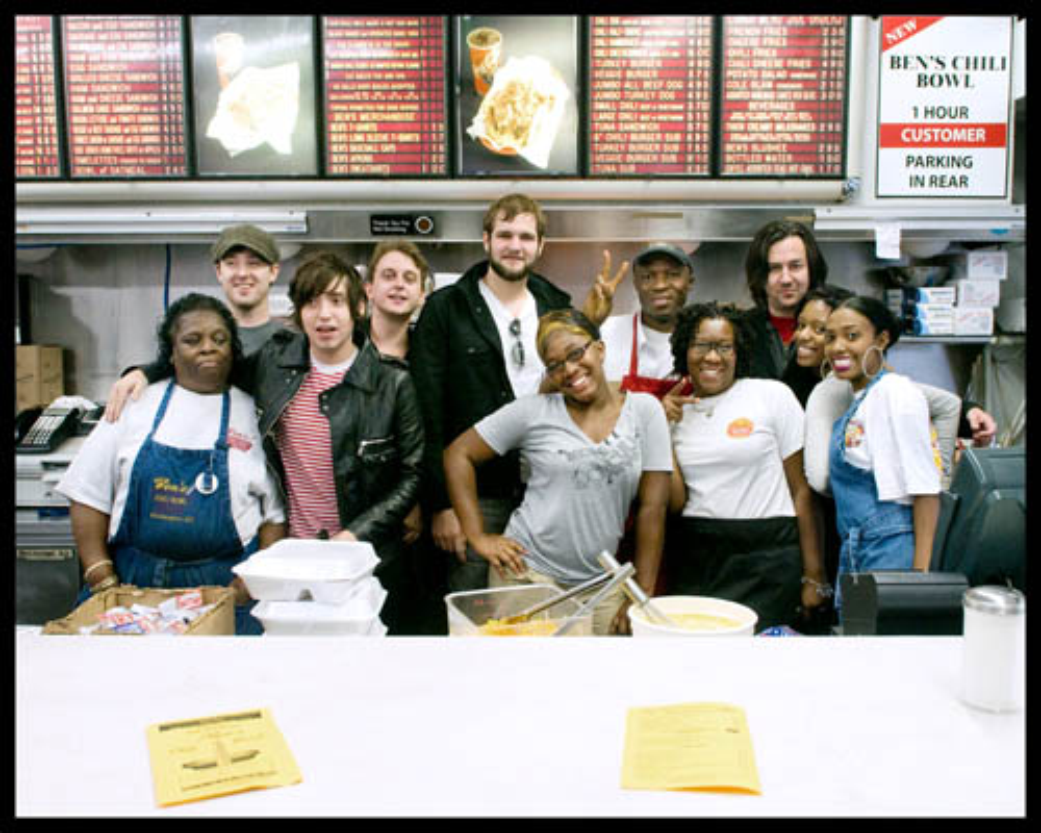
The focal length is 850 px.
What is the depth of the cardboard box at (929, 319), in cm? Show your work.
Endpoints: (904, 321), (955, 322)
True size ≈ 19.8 cm
Size in pixels = sqrt((955 - 904)^2 + (322 - 321)^2) = 51 px
Distance = focal length * true size / size in pixels = 850 * 19.8 / 51 = 330.0 cm
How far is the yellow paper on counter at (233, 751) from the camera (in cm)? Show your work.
Endpoints: (149, 767), (288, 742)
True size ≈ 16.9 cm
Size in pixels = sqrt((288 - 149)^2 + (767 - 742)^2) = 141 px
Distance = focal length * true size / size in pixels = 850 * 16.9 / 141 = 101.9 cm
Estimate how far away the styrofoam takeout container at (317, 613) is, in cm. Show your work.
Endpoints: (253, 608), (383, 606)
True size ≈ 24.6 cm
Size in pixels = sqrt((383 - 253)^2 + (608 - 606)^2) = 130 px
Distance = focal length * true size / size in pixels = 850 * 24.6 / 130 = 160.8 cm
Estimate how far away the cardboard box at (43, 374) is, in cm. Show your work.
Endpoints: (39, 344), (39, 407)
True size ≈ 26.4 cm
Size in pixels = 407 - 344 = 63 px
Distance = focal length * true size / size in pixels = 850 * 26.4 / 63 = 356.2 cm
